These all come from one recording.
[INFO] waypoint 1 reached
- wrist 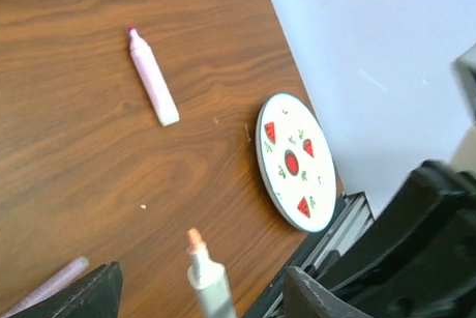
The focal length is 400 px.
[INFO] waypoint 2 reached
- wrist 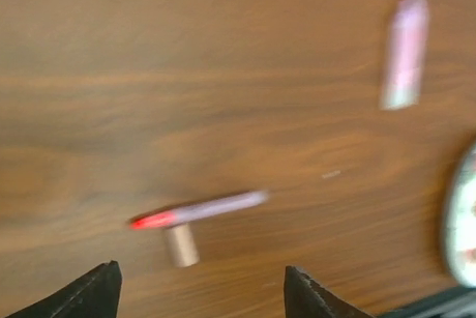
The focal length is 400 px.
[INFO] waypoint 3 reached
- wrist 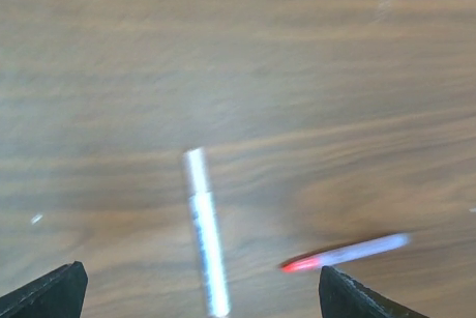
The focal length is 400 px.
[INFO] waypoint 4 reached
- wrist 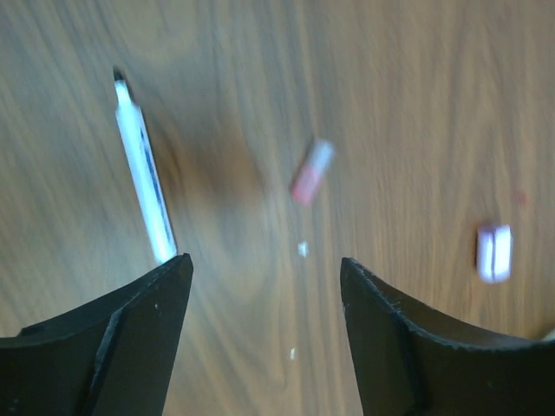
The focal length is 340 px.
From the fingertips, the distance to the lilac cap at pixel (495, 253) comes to 0.212 m.
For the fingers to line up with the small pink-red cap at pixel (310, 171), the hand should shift 0.027 m to the right.
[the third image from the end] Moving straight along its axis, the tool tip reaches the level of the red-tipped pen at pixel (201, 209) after 0.110 m.
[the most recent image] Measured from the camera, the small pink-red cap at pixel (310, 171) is 0.218 m away.
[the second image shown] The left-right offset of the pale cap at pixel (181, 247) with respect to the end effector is 0.020 m to the left.
